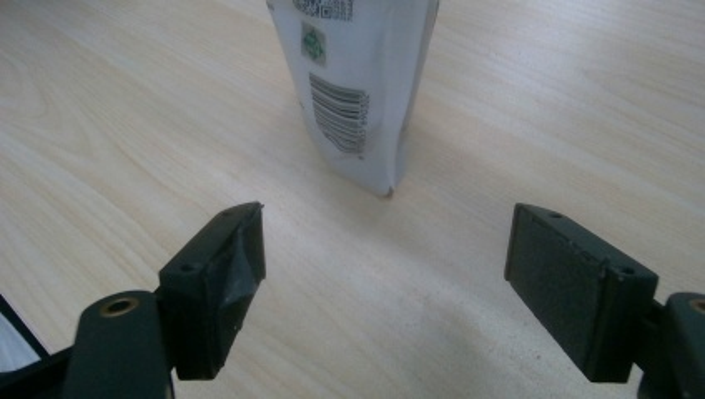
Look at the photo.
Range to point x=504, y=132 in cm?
approximately 17.5 cm
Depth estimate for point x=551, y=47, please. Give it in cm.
approximately 20.4 cm
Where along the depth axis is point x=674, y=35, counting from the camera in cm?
approximately 20.4 cm
